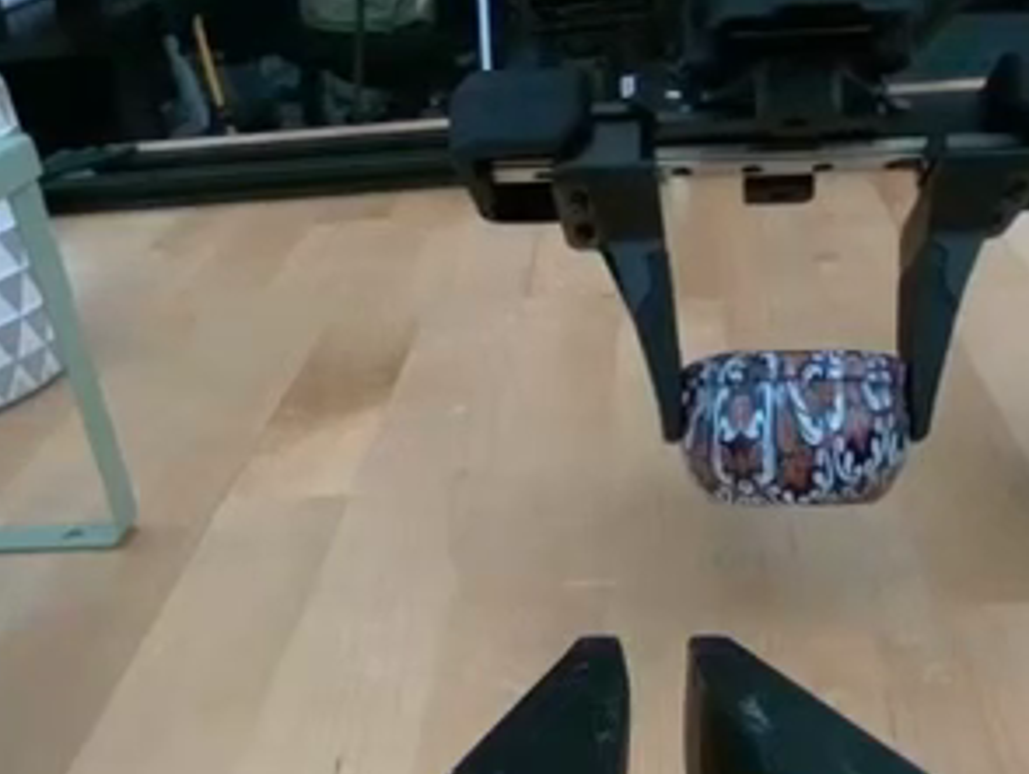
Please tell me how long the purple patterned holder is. 5.8 centimeters.
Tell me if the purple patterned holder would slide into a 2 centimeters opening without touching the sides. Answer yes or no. No.
